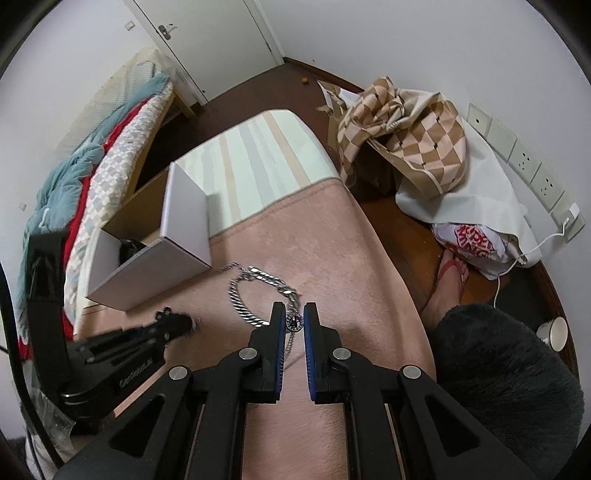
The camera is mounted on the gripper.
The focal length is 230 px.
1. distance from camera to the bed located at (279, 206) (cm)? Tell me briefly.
Around 23.5 centimetres.
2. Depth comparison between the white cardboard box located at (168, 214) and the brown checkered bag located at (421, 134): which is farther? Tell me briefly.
That would be the brown checkered bag.
